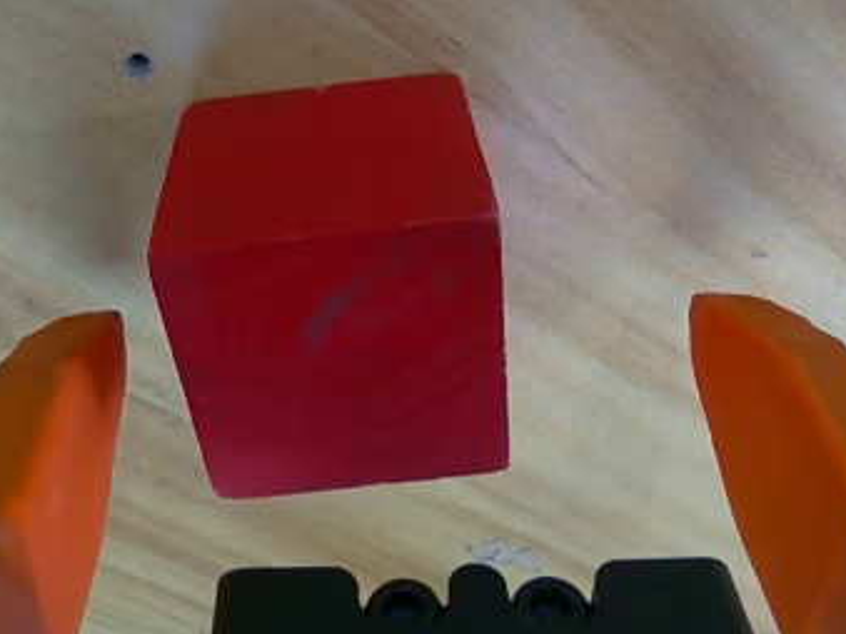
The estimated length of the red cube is 2.2 in.
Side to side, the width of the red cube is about 1.5 in.
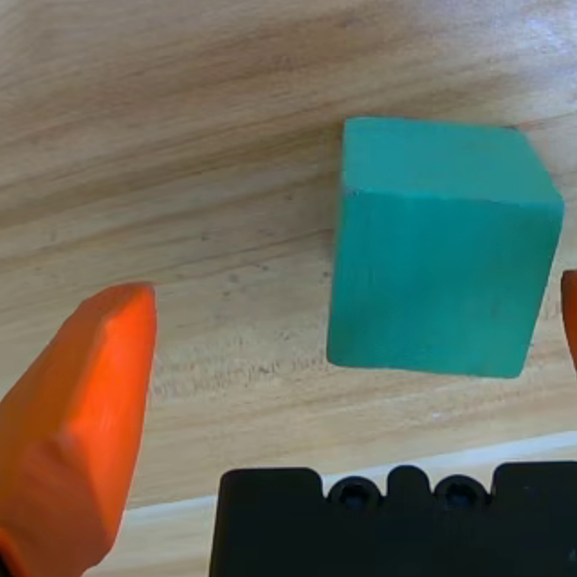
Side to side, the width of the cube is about 1.6 in.
